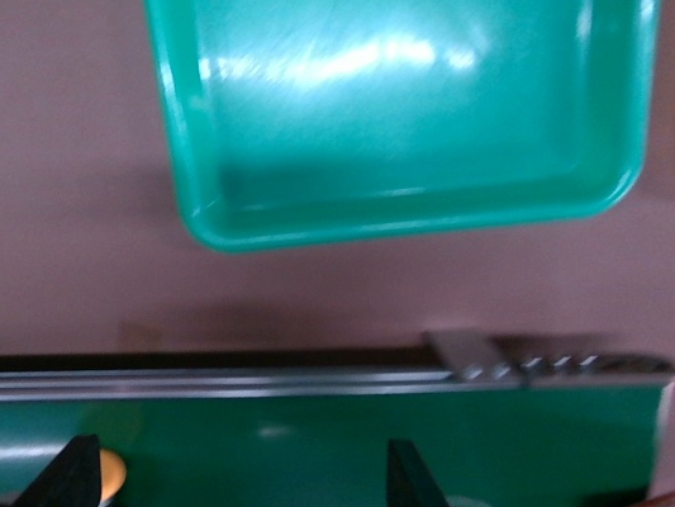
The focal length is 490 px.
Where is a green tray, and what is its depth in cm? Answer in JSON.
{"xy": [346, 103], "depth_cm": 27.9}
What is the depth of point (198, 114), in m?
0.278
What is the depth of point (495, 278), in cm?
30.4
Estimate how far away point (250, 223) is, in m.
0.289
